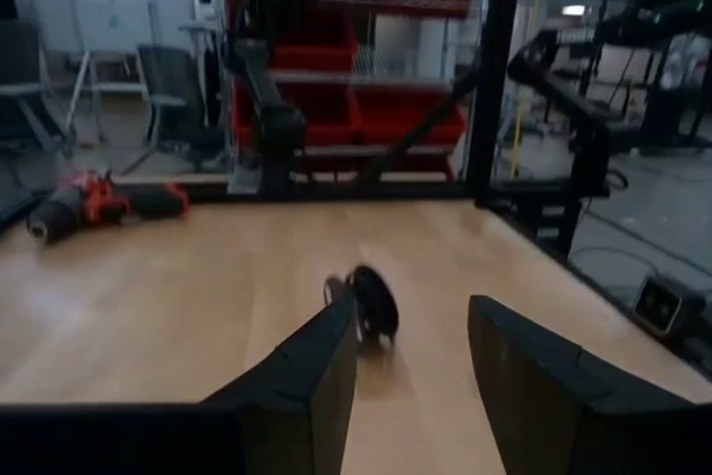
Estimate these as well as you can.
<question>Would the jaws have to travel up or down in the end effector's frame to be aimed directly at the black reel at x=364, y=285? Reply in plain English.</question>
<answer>It's down.</answer>
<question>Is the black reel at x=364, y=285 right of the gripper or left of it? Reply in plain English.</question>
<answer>Confirmed: left.</answer>
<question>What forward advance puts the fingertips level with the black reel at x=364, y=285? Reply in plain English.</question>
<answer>23.9 centimetres ahead.</answer>
